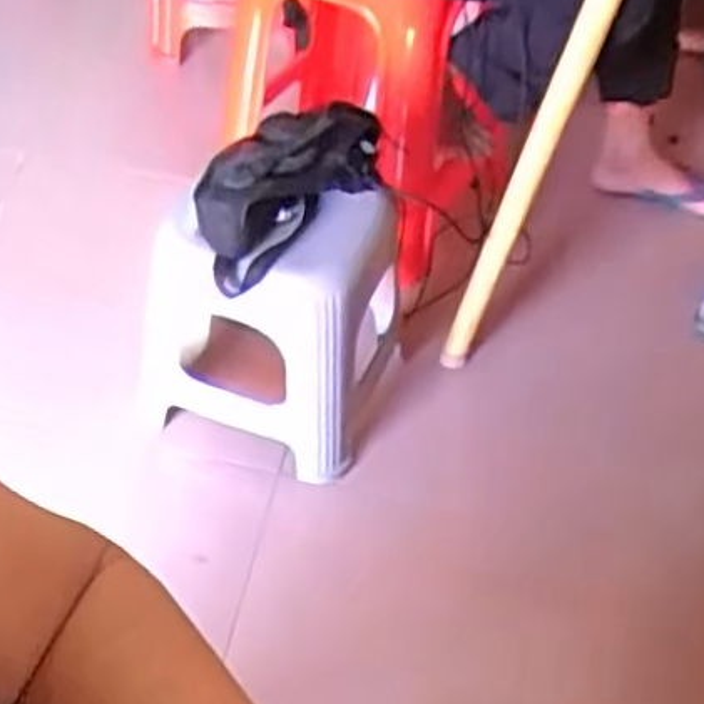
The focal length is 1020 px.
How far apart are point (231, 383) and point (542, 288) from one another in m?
0.635

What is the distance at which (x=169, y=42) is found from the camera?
2114 mm

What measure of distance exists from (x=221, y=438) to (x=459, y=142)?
2.152 feet

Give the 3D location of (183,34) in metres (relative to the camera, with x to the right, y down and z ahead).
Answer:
(-0.353, -0.649, 2.153)

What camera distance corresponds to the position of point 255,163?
126.7 centimetres

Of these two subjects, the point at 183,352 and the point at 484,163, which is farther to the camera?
the point at 484,163

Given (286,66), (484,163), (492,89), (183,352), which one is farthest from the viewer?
(286,66)

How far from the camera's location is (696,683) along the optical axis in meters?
1.491

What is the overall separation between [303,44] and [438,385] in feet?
2.495

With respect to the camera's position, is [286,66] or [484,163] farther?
[286,66]

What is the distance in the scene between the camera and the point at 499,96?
156.0 cm

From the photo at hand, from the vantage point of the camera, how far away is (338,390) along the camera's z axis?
1326 mm

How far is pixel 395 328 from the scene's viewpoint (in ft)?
5.537

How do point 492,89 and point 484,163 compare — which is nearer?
point 492,89

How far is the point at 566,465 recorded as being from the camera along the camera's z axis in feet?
5.340

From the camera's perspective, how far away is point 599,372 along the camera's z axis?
1.676 m

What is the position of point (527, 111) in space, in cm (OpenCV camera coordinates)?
(25.3, -34.9, 157.1)

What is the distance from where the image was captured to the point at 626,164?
1.891 meters

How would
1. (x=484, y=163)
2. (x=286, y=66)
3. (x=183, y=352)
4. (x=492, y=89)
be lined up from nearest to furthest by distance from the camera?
(x=183, y=352) < (x=492, y=89) < (x=484, y=163) < (x=286, y=66)

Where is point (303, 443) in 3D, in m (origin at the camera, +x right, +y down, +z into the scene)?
(-0.066, 0.123, 1.338)

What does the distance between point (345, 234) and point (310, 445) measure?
0.917 feet

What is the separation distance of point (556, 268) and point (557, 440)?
0.306 meters

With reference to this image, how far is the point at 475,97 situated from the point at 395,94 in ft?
0.565
